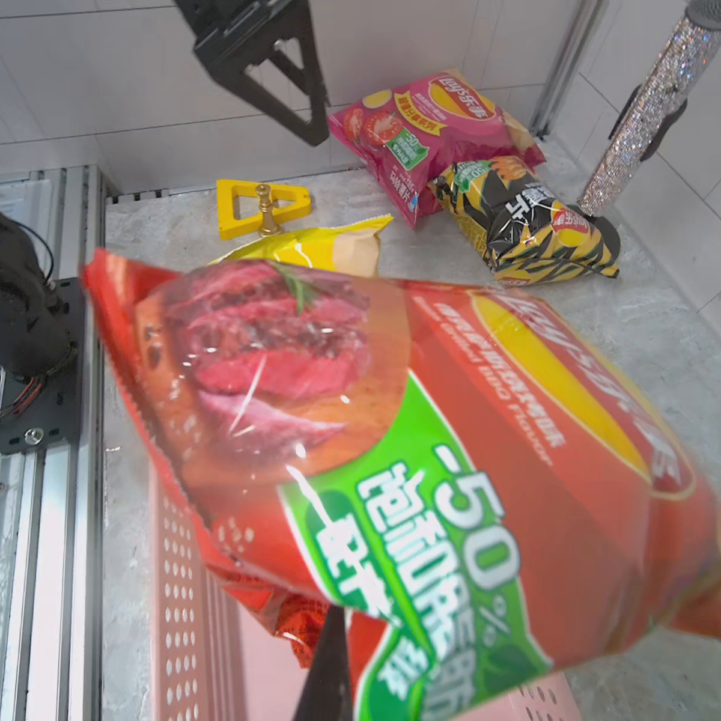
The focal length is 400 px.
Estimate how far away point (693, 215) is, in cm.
50.1
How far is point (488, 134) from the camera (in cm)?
52.8
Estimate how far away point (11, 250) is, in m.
0.339
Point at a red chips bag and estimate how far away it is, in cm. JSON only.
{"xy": [422, 126], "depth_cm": 52.1}
